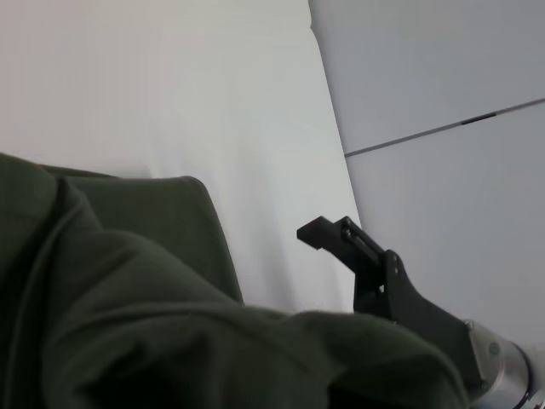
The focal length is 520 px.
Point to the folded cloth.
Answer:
(152, 298)

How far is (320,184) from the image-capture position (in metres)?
0.604

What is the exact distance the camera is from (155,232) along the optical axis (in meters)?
0.295

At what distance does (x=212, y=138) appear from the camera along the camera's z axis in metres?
0.391

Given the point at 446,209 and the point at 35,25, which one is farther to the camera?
the point at 446,209

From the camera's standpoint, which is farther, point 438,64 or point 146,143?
point 438,64

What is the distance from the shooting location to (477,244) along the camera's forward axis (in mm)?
677

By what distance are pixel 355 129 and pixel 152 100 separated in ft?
1.466

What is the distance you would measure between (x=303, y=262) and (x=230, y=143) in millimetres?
150

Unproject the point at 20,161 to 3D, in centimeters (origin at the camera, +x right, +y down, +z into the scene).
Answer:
(-10.5, -2.0, 22.2)

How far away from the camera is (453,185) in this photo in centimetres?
68.2

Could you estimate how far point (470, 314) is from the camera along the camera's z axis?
687 millimetres

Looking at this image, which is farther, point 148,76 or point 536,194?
point 536,194

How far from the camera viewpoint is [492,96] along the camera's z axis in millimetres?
653

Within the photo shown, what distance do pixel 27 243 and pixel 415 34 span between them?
604 mm

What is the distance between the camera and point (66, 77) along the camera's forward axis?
0.878 ft

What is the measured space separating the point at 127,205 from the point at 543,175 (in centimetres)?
54.6

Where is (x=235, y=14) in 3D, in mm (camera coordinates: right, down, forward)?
(-29, -179, 484)
